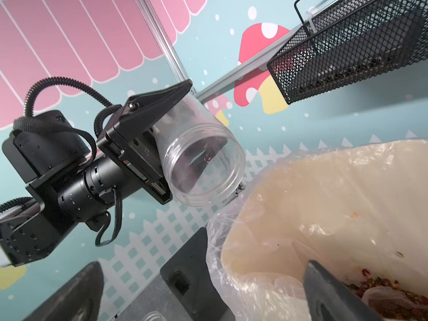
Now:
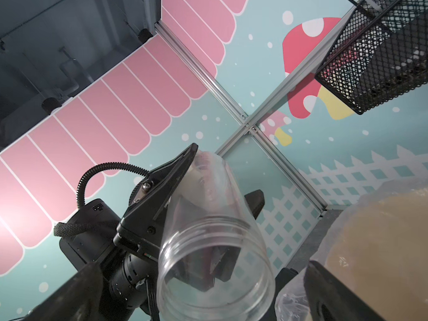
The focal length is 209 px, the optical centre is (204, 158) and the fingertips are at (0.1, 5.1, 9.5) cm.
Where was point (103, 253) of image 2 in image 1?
[60, 163]
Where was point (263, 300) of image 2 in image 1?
[233, 184]
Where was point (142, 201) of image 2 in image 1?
[135, 114]
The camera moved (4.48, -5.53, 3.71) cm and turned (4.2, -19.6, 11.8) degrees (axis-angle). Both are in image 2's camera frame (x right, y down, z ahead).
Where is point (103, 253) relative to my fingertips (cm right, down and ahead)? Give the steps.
Match in image 1: (60, 163)
Lens distortion: small, but non-square pixels can throw off triangulation
Depth ≈ 23.6 cm
Right of the camera ≈ -11.5 cm
Down from the camera ≈ 10.0 cm
From the fingertips = (right, down, depth) − fingertips = (-11.5, 10.0, 23.6) − (0.1, 5.1, 9.5) = (-11.6, 4.9, 14.1) cm
Is that point where the fingertips would close? no
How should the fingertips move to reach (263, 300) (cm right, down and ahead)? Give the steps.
Match in image 1: (233, 184)
Lens distortion: small
Corrected for the turn = (233, 184) rotated by (-4.2, 19.6, -11.8) degrees = (321, 188)
Disparity in y = 188 − 300 = -112 px
Pixels from centre = 188 − 158 = 30 px
Depth = (focal length × move down − pixels from centre × move ahead) / disparity = (209 × (-5.53) − 30 × 3.71) / (-112) = (-1155.77 − 111.3) / (-112) = -1267.07 / (-112) = 11.3 cm
Right of the camera ≈ 3.2 cm
Down from the camera ≈ 7.1 cm
From the fingertips = (right, down, depth) − fingertips = (3.2, 7.1, 11.3) − (0.1, 5.1, 9.5) = (3.1, 2.0, 1.8) cm
Is that point where the fingertips would close? no
